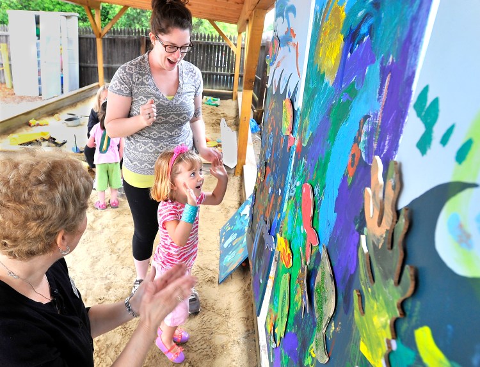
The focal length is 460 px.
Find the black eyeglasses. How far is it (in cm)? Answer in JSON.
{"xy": [175, 48], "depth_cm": 171.6}
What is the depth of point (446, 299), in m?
0.765
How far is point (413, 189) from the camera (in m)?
0.822
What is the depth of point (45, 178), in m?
1.107
